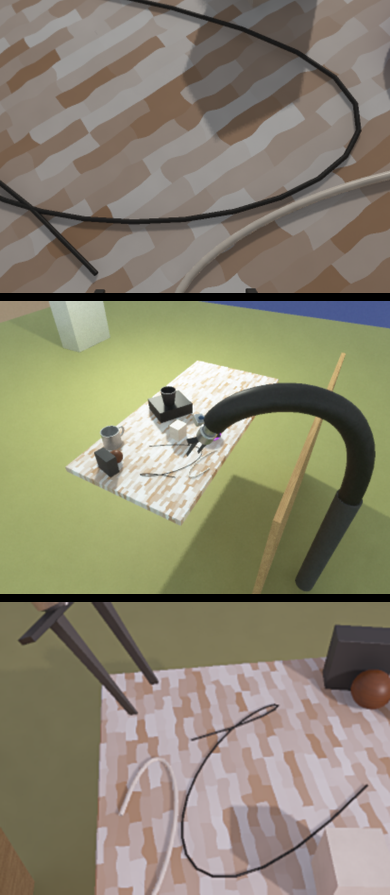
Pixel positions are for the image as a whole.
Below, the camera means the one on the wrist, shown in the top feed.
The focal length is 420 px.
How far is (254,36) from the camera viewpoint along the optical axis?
308mm

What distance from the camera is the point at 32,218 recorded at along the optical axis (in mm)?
272

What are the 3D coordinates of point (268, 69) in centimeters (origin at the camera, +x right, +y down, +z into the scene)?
(5.1, -5.4, 29.8)

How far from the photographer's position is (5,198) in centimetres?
28.0

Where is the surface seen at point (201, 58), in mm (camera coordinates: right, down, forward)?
(5, -64, 307)

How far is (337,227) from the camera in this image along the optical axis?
0.25m

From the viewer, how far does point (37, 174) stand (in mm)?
284

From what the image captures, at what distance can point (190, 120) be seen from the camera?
28.9cm

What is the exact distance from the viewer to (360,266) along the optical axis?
0.24 metres

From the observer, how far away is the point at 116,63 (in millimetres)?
313

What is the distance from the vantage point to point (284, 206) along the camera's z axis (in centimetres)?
25.5
